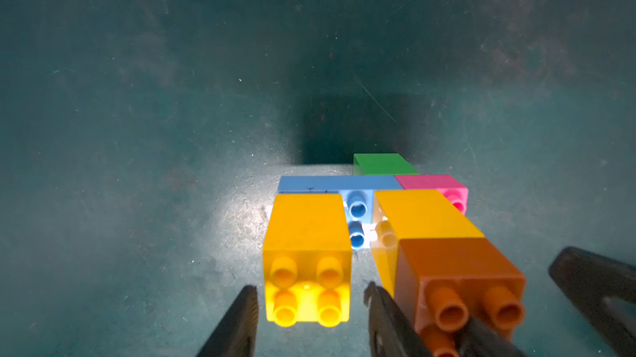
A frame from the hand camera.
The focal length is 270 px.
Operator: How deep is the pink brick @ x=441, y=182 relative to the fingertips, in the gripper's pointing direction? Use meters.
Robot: The pink brick @ x=441, y=182: 0.052 meters.
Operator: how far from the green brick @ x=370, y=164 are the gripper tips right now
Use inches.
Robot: approx 3.4 inches
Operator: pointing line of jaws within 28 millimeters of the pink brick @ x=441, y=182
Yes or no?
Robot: No
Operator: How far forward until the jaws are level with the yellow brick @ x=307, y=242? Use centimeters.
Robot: 0.9 centimeters or so.
